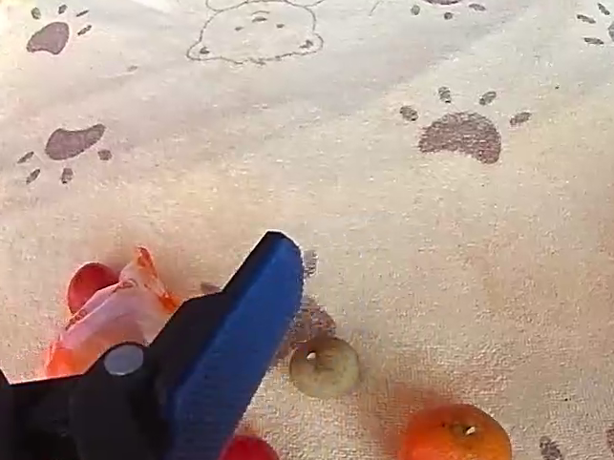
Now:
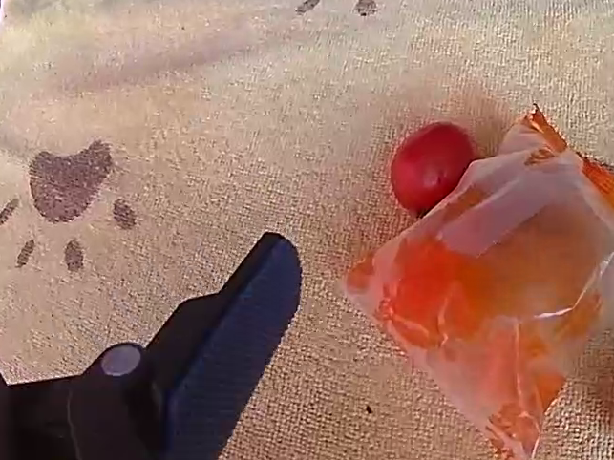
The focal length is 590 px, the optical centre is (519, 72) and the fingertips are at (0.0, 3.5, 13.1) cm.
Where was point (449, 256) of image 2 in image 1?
[64, 352]
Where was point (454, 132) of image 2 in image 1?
[99, 269]
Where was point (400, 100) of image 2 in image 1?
[83, 246]
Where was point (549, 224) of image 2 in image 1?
[111, 331]
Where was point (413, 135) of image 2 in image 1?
[75, 273]
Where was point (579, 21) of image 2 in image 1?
[201, 174]
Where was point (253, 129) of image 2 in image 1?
[0, 271]
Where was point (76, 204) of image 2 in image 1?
out of view
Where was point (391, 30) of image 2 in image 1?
[79, 193]
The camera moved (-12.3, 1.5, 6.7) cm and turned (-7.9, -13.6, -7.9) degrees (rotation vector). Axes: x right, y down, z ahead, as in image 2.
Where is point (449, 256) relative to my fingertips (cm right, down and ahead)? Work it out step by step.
Match in image 1: (64, 352)
Lens distortion: too large to triangulate
Depth ≈ 13.1 cm
Right of the camera = (x − centre x) × depth / focal length = (449 − 519) × 13.1 / 590 = -1.6 cm
Down from the camera = (y − centre y) × depth / focal length = (256 − 72) × 13.1 / 590 = 4.1 cm
From the fingertips = (right, down, depth) − fingertips = (-1.6, 4.1, 13.1) − (0.0, 3.5, 13.1) = (-1.6, 0.6, 0.0) cm
Is that point where the fingertips would close? yes
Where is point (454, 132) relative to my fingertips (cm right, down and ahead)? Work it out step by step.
Match in image 1: (99, 269)
Lens distortion: too large to triangulate
Depth ≈ 18.3 cm
Right of the camera = (x − centre x) × depth / focal length = (454 − 519) × 18.3 / 590 = -2.0 cm
Down from the camera = (y − centre y) × depth / focal length = (132 − 72) × 18.3 / 590 = 1.9 cm
From the fingertips = (right, down, depth) − fingertips = (-2.0, 1.9, 18.3) − (0.0, 3.5, 13.1) = (-2.0, -1.6, 5.2) cm
Is that point where the fingertips would close? no
